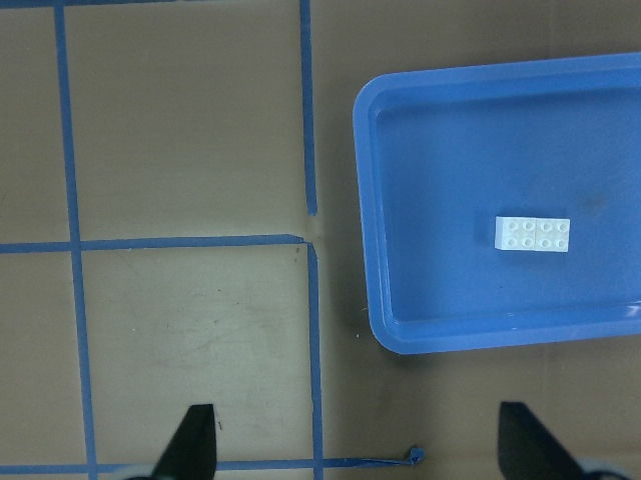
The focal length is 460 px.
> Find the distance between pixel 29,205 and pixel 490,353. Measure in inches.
Around 19.7 inches.
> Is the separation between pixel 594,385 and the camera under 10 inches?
no
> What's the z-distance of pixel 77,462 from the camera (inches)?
Roughly 19.6 inches.
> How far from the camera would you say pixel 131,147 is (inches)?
Looks like 18.4 inches.
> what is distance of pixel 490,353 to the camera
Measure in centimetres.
Roughly 48.3 centimetres from the viewpoint.
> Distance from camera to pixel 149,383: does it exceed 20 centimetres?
yes
